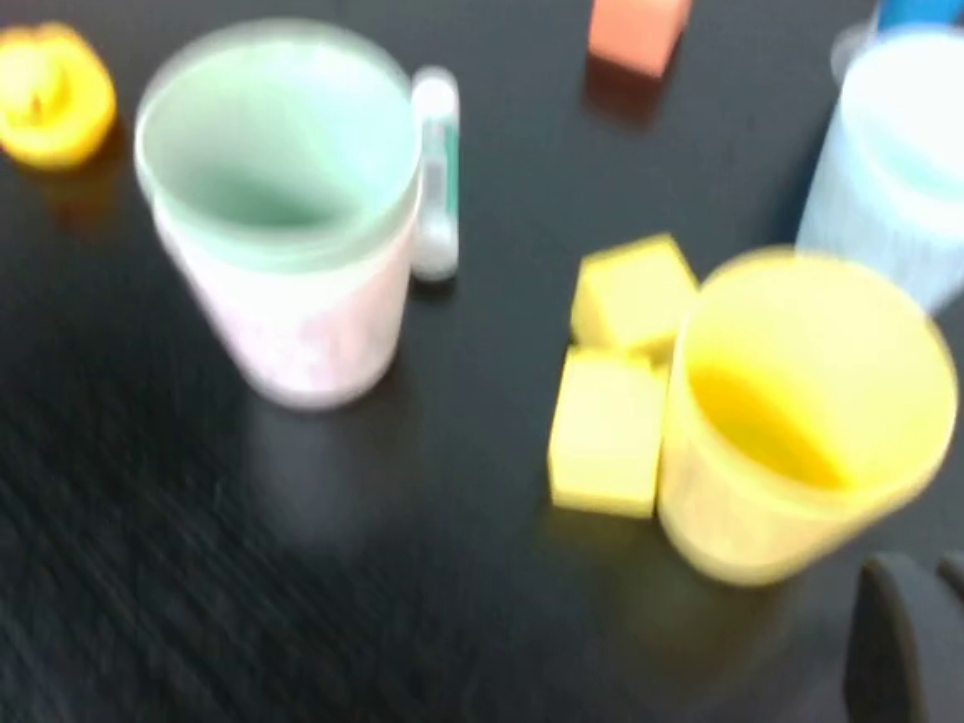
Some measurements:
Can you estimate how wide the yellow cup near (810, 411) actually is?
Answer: roughly 77 mm
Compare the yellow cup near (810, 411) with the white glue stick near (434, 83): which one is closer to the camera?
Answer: the yellow cup
